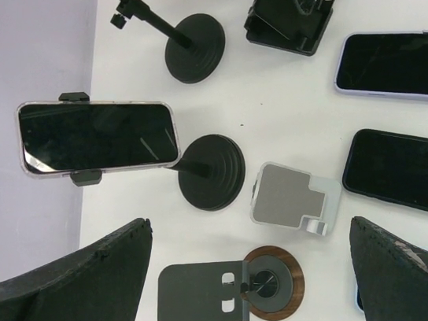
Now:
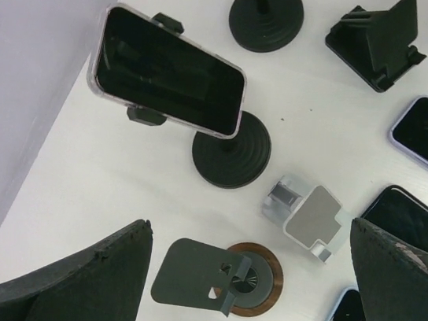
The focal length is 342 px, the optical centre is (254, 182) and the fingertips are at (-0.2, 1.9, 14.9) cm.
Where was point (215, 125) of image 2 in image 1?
[155, 158]
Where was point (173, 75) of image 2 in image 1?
[95, 135]
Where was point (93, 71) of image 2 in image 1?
[23, 162]
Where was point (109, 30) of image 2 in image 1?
[24, 126]
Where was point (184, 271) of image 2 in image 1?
[185, 294]
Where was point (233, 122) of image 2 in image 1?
[173, 148]
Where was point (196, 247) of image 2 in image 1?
[186, 269]
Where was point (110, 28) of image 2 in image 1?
[24, 124]
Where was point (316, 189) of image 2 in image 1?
[266, 168]
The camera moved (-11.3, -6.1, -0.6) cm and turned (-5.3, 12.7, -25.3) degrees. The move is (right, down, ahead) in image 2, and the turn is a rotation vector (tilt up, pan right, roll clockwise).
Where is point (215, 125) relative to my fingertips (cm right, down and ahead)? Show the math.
Match in image 1: (155, 158)
Lens distortion: small
With the camera's turn undone = (155, 158) rotated by (5.3, -12.7, 25.3) degrees = (96, 61)
Parallax in x = 96 - 215 = -119 px
Pixels from centre = 96 - 254 = -158 px
Depth = (focal length × move right - pixels from centre × move ahead) / parallax = (342 × (-11.3) - (-158) × (-0.6)) / (-119) = (-3864.6 - 94.8) / (-119) = -3959.4 / (-119) = 33.3 cm
Right of the camera = (x - centre x) × depth / focal length = (215 - 254) × 33.3 / 342 = -3.8 cm
Down from the camera = (y - centre y) × depth / focal length = (125 - 182) × 33.3 / 342 = -5.5 cm
From the fingertips = (right, down, depth) - fingertips = (-3.8, -5.5, 33.3) - (-0.2, 1.9, 14.9) = (-3.6, -7.4, 18.4) cm
Is that point where the fingertips would close? no
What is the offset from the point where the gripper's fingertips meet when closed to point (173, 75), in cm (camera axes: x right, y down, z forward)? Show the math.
Match in image 1: (95, 135)
Lens distortion: small
With the camera's turn undone = (95, 135) rotated by (5.3, -12.7, 25.3) degrees = (38, 2)
Parallax in x = 38 - 173 = -135 px
Pixels from centre = 38 - 254 = -216 px
Depth = (focal length × move right - pixels from centre × move ahead) / parallax = (342 × (-11.3) - (-216) × (-0.6)) / (-135) = (-3864.6 - 129.6) / (-135) = -3994.2 / (-135) = 29.6 cm
Right of the camera = (x - centre x) × depth / focal length = (173 - 254) × 29.6 / 342 = -7.0 cm
Down from the camera = (y - centre y) × depth / focal length = (75 - 182) × 29.6 / 342 = -9.3 cm
From the fingertips = (right, down, depth) - fingertips = (-7.0, -9.3, 29.6) - (-0.2, 1.9, 14.9) = (-6.8, -11.2, 14.7) cm
Is that point where the fingertips would close? no
